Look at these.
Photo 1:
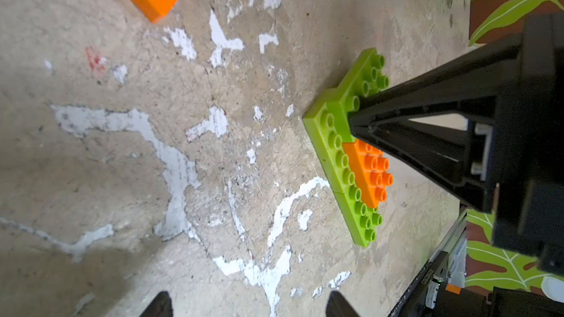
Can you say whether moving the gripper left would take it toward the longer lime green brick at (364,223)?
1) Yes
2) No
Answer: 2) No
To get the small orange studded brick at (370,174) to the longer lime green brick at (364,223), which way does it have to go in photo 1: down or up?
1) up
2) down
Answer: 2) down
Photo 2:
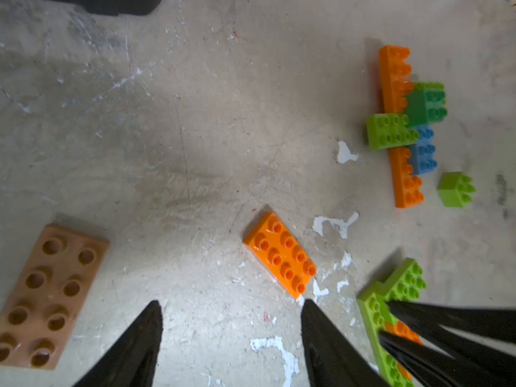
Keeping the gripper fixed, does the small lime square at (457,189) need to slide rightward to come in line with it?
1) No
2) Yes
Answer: 1) No
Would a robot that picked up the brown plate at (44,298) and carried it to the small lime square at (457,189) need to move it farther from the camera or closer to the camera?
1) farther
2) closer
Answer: 1) farther
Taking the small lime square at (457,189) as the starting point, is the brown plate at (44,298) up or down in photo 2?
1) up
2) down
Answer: 2) down
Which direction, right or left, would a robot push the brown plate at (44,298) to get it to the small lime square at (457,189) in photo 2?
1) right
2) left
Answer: 1) right
